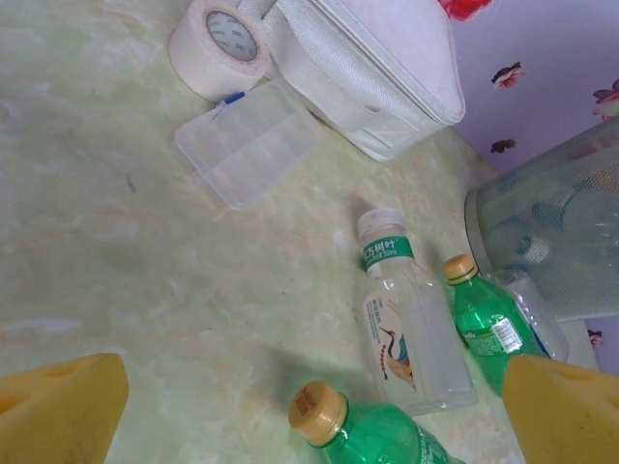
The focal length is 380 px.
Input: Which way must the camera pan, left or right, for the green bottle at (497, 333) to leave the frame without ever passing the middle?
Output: left
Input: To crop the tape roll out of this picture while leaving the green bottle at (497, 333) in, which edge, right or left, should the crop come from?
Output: left
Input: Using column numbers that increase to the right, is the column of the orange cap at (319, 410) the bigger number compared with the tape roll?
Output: yes
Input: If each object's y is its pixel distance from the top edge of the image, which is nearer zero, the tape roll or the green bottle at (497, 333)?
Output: the tape roll
